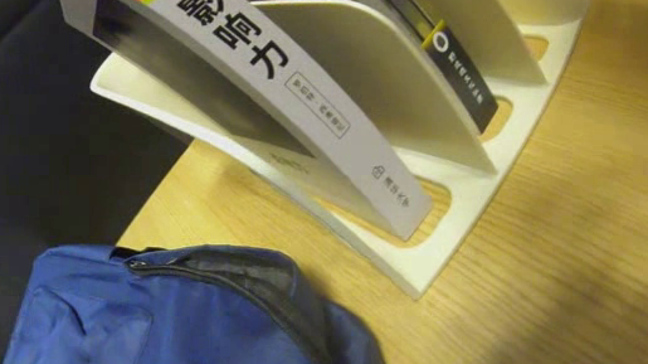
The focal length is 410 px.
Compare point (x=324, y=150) with the cream plastic bookshelf at (x=495, y=127): which one is closer to the camera?
Point (x=324, y=150)
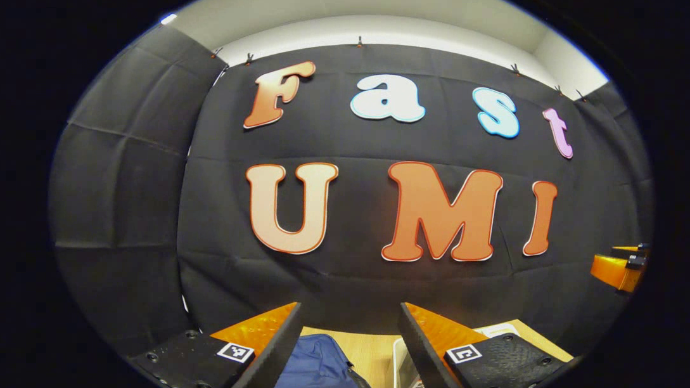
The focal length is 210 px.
Compare point (x=468, y=270) with point (x=255, y=238): which one is closer to the camera?
Point (x=468, y=270)
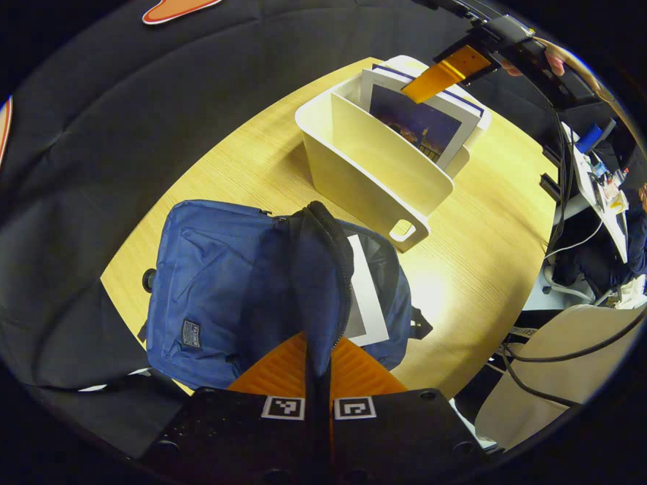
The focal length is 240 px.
Compare the table at (x=487, y=265) with the shelved book at (x=421, y=122): which one is closer to the camera?
The shelved book
